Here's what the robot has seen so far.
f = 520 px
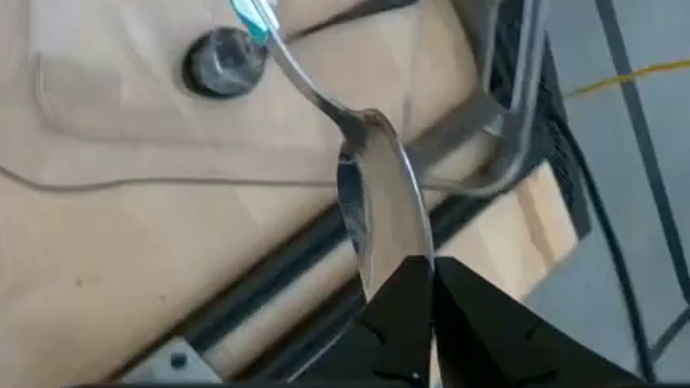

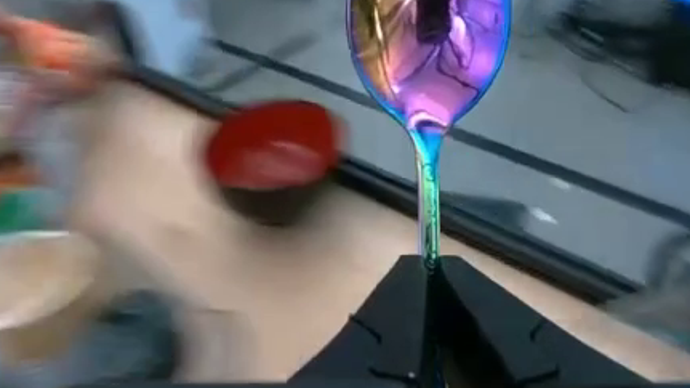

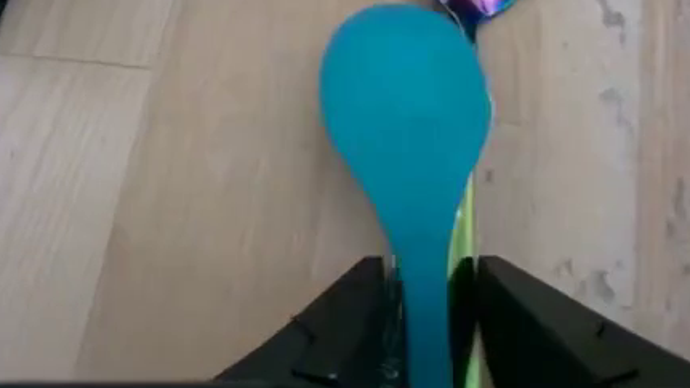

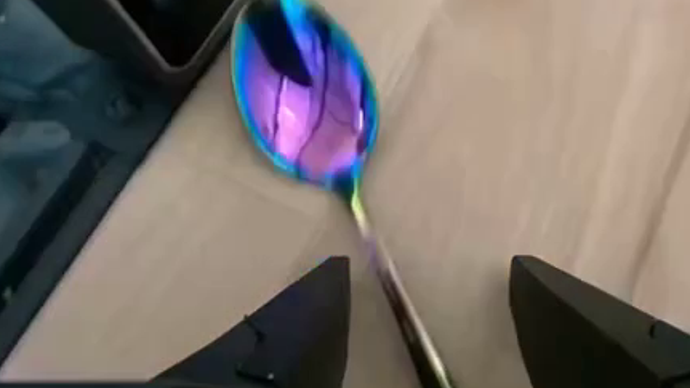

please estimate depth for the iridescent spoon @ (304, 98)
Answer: about 12.7 cm
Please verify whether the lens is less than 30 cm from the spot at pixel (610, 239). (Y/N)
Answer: Y
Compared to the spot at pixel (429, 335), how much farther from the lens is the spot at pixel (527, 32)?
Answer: about 2.4 cm
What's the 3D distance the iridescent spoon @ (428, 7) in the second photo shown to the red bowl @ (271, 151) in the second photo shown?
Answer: about 34.2 cm
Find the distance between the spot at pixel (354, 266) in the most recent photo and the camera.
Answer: about 12.0 cm
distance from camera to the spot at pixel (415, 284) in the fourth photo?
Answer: about 11.7 cm
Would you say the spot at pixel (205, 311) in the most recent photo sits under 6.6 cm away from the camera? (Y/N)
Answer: N
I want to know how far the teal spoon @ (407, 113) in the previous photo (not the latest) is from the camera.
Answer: about 10.1 cm
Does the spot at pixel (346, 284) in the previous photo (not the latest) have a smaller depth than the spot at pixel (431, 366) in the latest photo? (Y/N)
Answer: Y
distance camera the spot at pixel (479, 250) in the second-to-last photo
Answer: about 11.0 cm
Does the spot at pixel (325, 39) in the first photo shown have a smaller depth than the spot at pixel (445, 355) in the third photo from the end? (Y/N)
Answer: N
